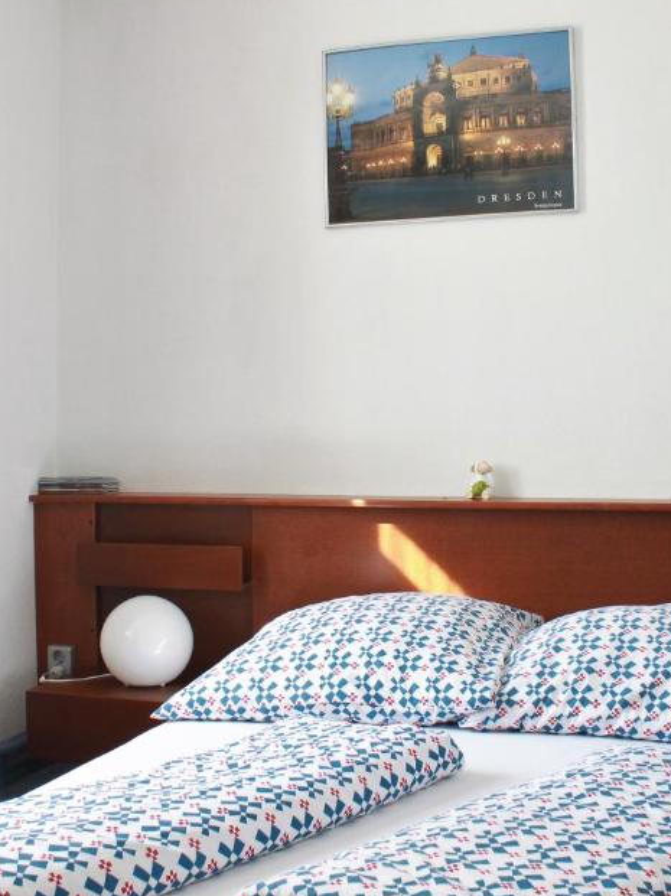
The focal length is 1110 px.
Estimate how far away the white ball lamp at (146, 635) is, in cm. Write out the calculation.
Edges: (98, 641), (193, 641)
Physical span ≈ 23.8 cm
Span in the image = 193 - 98 = 95 px
Depth = focal length * physical span / span in the image = 1110 * 23.8 / 95 = 278.1 cm
